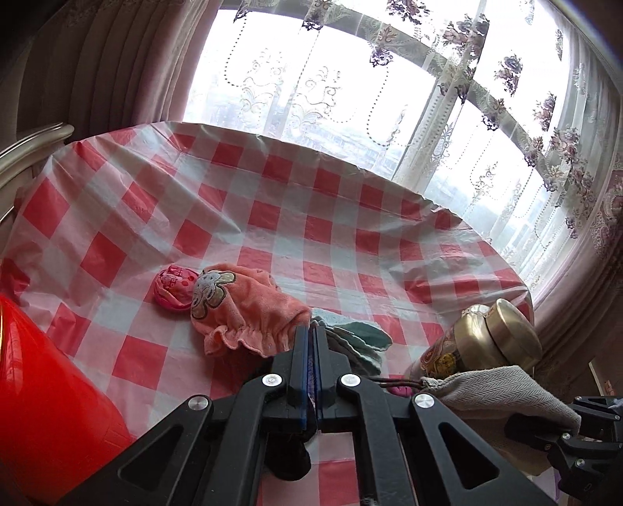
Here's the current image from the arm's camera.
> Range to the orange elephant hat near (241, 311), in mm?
Around 241 mm.
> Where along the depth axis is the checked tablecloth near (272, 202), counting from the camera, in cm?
Around 46.8 cm.
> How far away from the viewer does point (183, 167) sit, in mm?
Point (183, 167) sits about 388 mm away.
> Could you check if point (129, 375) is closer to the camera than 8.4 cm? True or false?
False.
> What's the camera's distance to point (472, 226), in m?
Somewhere near 0.698 m.
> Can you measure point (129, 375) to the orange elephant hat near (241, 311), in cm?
Around 14.7 cm, point to point.
